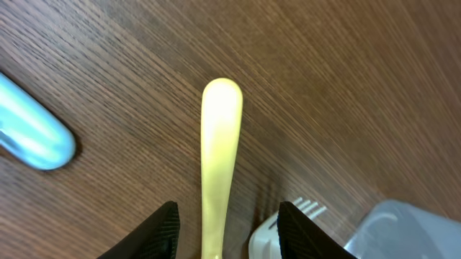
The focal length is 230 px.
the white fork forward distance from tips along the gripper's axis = 30 millimeters.
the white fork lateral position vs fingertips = Right: 22 millimeters.
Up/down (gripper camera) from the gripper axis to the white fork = Down.
